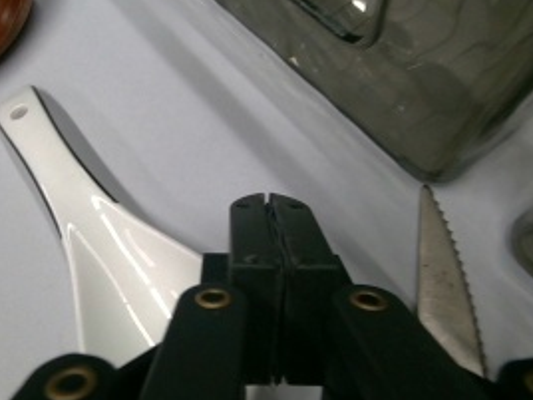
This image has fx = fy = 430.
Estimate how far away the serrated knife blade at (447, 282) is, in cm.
10.8
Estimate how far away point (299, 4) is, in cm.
12.1
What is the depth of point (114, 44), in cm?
16.5
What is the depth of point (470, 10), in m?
0.08
